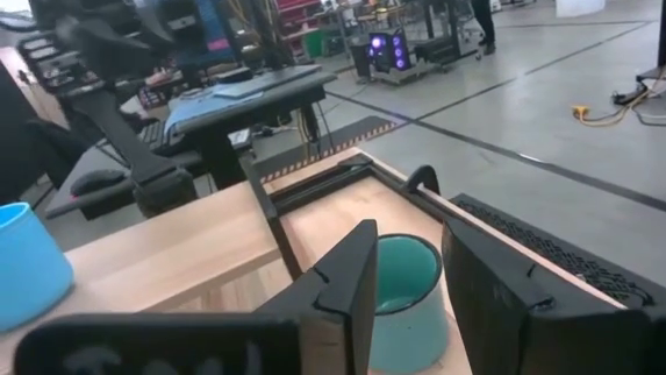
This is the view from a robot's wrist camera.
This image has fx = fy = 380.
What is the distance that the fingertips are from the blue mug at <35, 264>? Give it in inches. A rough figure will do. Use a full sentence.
The distance from the fingertips to the blue mug at <35, 264> is 15 inches.

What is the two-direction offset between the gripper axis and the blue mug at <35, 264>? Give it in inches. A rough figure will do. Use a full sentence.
The alignment correction needed for the blue mug at <35, 264> in the end effector's frame is 12 inches to the left and 6 inches down.

